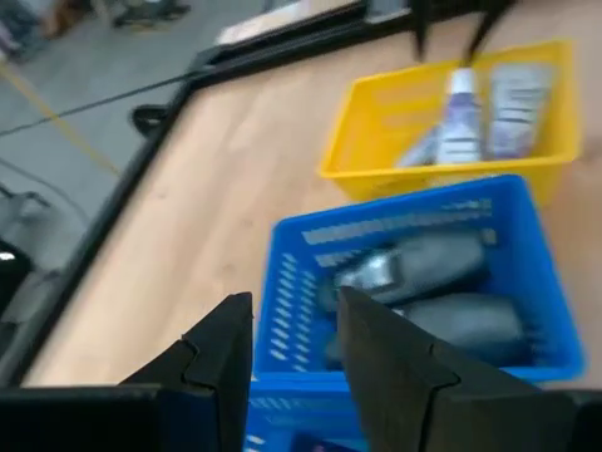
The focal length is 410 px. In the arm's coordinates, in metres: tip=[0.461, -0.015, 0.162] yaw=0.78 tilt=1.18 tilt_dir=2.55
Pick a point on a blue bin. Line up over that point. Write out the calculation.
Blue bin: pixel (401, 212)
Going straight down, the gripper lands: below the picture
Error right in the picture ≈ 0.039 m
Error up in the picture ≈ 0.123 m
Picture right, in the arm's axes = (cos(yaw), sin(yaw)) = (cos(0.78), sin(0.78)) = (0.711, 0.703)
Picture up, in the arm's axes = (-sin(yaw), cos(yaw)) = (-0.703, 0.711)
Move = error right × picture right + error up × picture up = 0.039 × (0.711, 0.703) + 0.123 × (-0.703, 0.711) = (-0.059, 0.115) m
Target = tip + move = (0.461, -0.015) + (-0.059, 0.115) = (0.402, 0.100) m
Length of the move = √((-0.059)² + 0.115²) = 0.129 m
Lined up before moving (within 0.02 m)? 0.129 ≥ 0.02, so no
